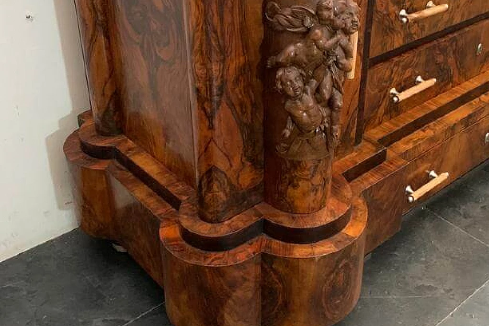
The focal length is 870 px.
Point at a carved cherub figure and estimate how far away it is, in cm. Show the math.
Position in the image: (320, 49)
Opposite edges: (318, 1), (336, 143)
Apparent size = √((336 - 318)² + (143 - 1)²) = 143 px
Actual size ≈ 27.0 cm
Depth = focal length × actual size / apparent size = 870 × 27.0 / 143 = 164.3 cm
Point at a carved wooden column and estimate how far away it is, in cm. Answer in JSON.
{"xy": [306, 47], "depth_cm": 164.1}
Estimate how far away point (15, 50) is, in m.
1.998
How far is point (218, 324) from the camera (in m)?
1.843
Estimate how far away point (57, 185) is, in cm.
221.1
